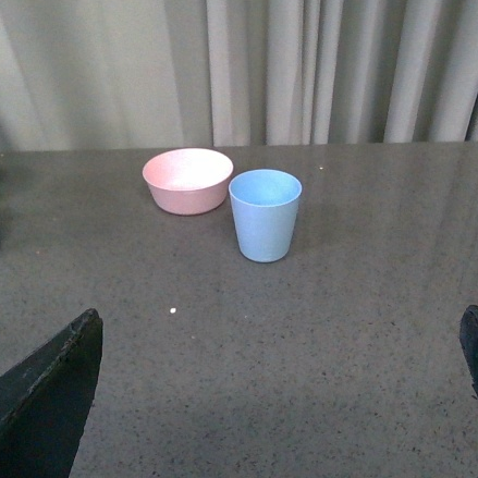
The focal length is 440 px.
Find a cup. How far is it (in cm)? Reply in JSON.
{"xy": [264, 195], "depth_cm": 50.0}
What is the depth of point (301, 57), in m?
0.65
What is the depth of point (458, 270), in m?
0.47
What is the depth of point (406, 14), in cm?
65.0
